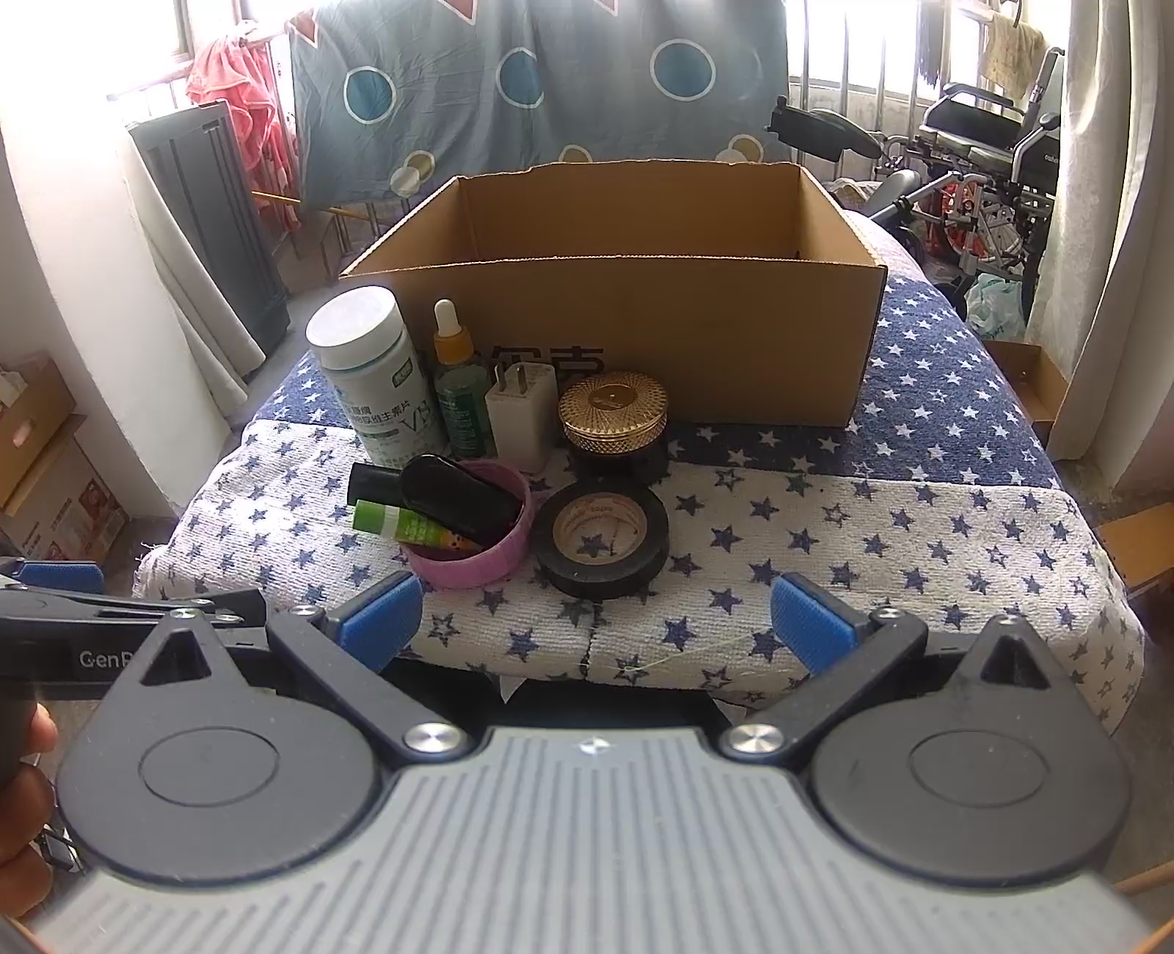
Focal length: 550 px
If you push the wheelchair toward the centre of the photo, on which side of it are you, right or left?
right
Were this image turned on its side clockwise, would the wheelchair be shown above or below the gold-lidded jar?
below
